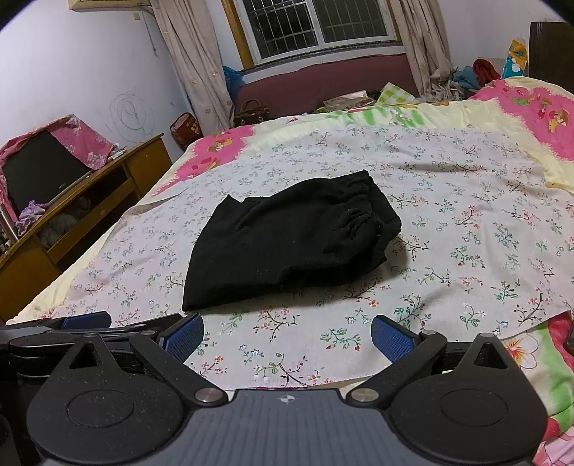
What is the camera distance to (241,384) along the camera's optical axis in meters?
0.264

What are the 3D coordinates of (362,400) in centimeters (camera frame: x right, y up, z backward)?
(1.7, -3.5, -5.5)

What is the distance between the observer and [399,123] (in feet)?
2.505

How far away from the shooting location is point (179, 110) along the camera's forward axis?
211.6cm

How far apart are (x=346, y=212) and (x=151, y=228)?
0.521 metres

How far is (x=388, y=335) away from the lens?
113mm

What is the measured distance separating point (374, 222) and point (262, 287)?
0.524 feet

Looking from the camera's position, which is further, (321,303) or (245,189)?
(245,189)

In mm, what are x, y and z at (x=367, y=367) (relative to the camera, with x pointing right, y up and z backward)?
(78, -113, -242)

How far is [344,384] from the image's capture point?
0.776 feet

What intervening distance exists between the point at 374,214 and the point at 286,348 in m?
0.218

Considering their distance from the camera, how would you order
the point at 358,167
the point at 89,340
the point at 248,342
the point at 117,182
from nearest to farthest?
the point at 89,340, the point at 248,342, the point at 358,167, the point at 117,182

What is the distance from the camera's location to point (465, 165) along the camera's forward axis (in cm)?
47.9

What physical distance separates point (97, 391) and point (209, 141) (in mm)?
1312

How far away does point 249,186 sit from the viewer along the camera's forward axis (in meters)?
0.647

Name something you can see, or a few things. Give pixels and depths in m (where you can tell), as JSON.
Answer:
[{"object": "covered television", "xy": [43, 169]}, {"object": "wooden cabinet", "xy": [90, 201], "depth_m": 1.038}]

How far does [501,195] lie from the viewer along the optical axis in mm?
378
